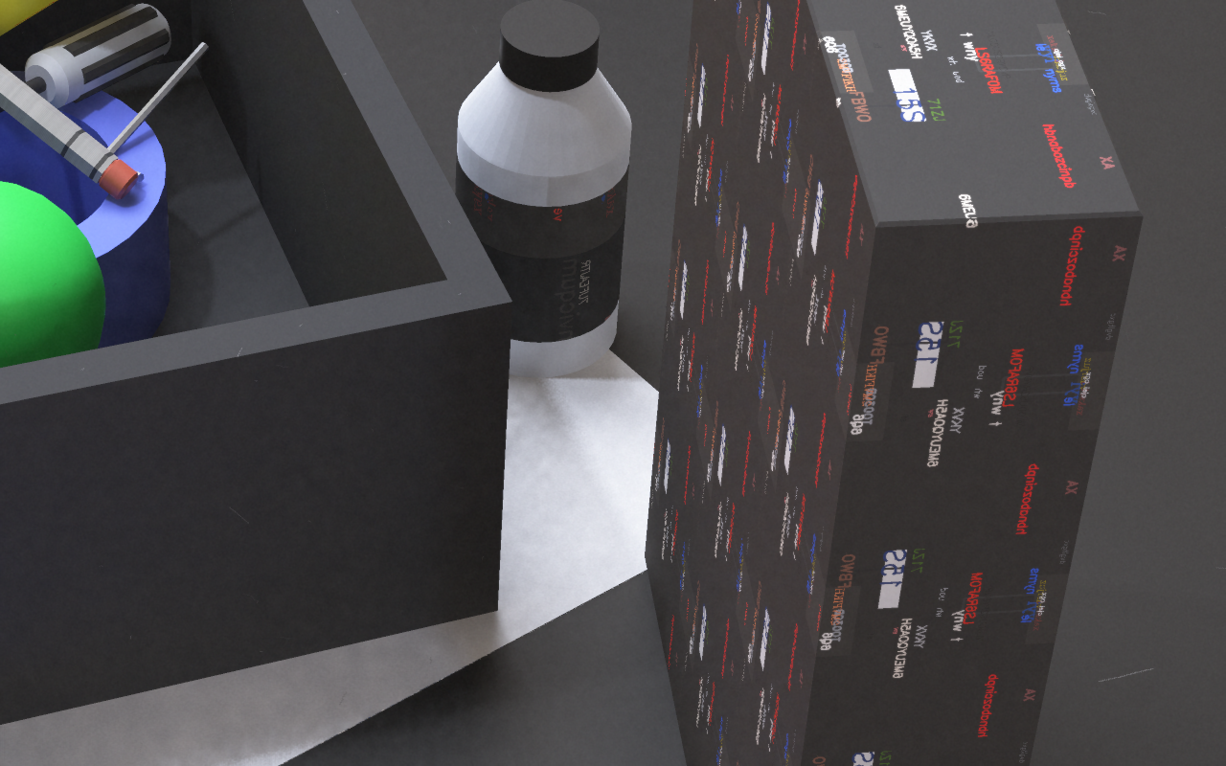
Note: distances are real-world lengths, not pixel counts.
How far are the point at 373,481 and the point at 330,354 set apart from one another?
0.05m

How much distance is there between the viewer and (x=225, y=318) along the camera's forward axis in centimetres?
107.4

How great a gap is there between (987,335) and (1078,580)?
33.3cm

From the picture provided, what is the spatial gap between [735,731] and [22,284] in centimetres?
24.3

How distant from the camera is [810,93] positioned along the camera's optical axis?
72.6 centimetres

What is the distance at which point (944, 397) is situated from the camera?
702 millimetres

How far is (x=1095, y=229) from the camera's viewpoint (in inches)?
26.64

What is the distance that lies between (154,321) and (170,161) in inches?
3.49

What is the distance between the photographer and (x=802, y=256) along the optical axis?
74.4cm

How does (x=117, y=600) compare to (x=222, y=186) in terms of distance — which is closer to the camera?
(x=117, y=600)

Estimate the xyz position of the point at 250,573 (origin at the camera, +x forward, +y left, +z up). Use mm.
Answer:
(940, 102, -53)

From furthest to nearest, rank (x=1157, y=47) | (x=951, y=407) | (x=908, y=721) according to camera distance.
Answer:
(x=1157, y=47) → (x=908, y=721) → (x=951, y=407)

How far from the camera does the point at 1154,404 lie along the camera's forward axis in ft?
3.52

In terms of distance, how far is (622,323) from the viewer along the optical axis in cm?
108.9

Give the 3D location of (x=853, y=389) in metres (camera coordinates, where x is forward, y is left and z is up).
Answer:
(0.697, -0.050, -0.001)

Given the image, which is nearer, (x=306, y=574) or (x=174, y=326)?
(x=306, y=574)

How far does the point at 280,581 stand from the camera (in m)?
0.95
